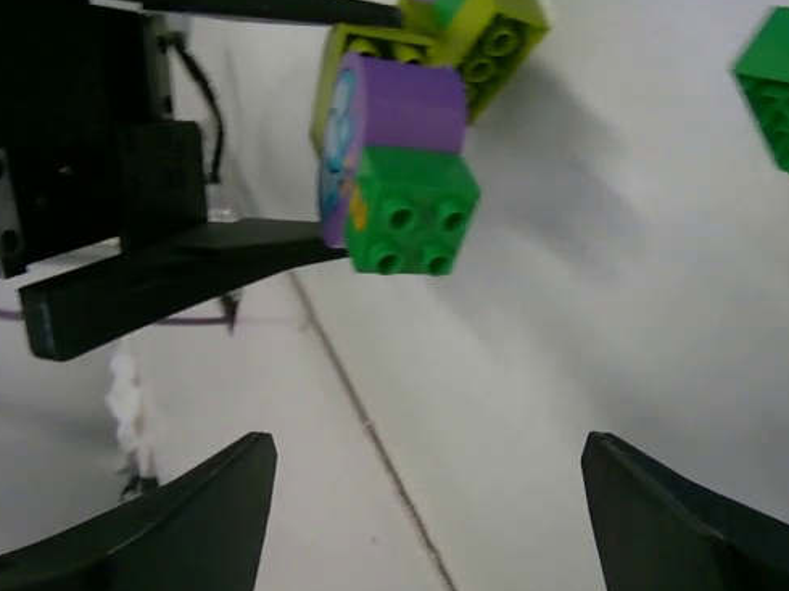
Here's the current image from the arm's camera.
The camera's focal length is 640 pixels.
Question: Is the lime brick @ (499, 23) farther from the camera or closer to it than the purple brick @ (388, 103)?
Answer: farther

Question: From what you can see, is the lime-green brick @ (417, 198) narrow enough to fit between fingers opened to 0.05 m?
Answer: Yes.

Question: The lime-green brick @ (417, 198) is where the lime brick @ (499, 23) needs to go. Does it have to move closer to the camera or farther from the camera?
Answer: closer

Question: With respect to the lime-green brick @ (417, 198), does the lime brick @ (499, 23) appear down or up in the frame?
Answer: up

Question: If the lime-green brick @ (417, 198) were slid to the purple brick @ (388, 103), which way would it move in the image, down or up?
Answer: up

